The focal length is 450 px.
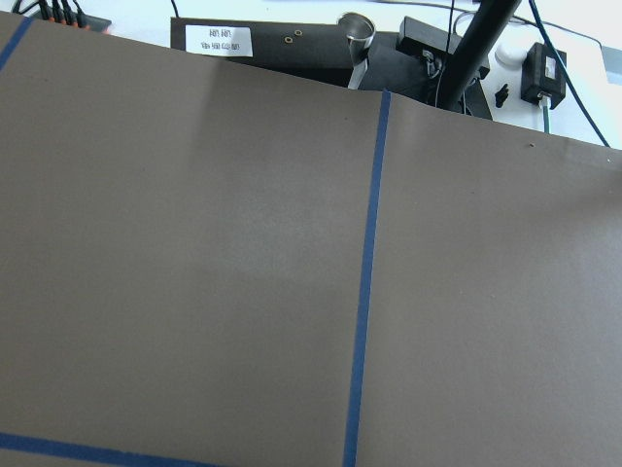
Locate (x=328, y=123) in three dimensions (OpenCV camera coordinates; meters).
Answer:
(0.017, -0.119, 0.489)

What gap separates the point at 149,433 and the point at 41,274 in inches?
6.25

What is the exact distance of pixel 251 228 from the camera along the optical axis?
0.42m

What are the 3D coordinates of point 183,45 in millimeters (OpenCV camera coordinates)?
(-156, -226, 543)

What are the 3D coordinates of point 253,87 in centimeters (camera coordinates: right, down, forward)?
(-6.5, -15.9, 49.3)

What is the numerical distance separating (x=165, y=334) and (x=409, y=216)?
25.7 cm

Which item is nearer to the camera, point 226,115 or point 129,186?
point 129,186

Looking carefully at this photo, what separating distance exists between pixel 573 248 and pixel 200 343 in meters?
0.39

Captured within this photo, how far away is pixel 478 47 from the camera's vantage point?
20.51 inches

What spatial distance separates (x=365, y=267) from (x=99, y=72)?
1.115ft

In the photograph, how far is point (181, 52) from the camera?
0.50m

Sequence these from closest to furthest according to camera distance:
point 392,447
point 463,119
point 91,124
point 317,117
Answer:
1. point 392,447
2. point 91,124
3. point 317,117
4. point 463,119

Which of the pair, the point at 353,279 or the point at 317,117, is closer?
the point at 353,279

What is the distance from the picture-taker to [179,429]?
34.4 cm

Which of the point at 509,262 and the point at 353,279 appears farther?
the point at 509,262

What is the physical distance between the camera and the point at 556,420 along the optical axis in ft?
1.30

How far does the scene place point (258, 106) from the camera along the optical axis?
48.3 centimetres

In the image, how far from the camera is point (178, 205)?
1.378 feet

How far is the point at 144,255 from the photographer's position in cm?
39.5

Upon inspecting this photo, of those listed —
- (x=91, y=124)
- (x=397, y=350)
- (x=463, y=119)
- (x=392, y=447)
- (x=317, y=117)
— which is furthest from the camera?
(x=463, y=119)

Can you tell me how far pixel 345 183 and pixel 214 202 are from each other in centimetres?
13.4

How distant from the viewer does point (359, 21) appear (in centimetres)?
63.1

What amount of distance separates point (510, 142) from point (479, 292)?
0.647 ft
